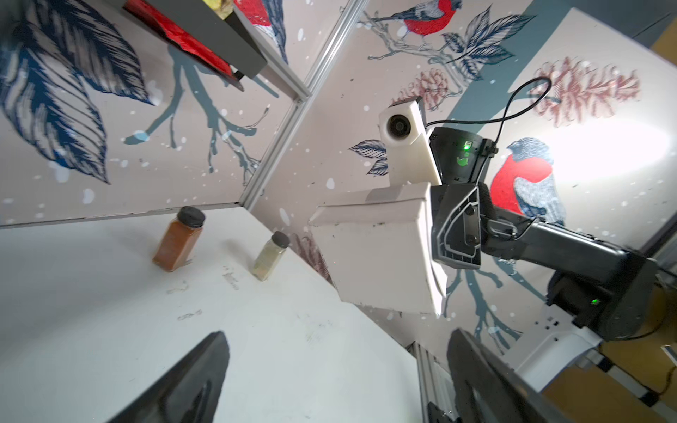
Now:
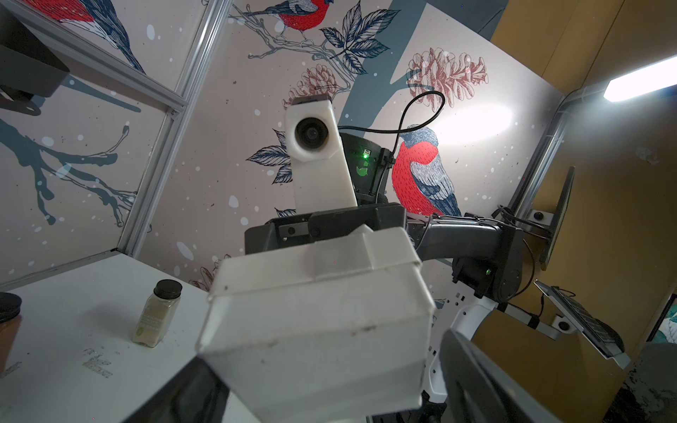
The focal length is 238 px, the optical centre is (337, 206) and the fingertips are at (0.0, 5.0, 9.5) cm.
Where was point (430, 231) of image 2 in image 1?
[533, 229]
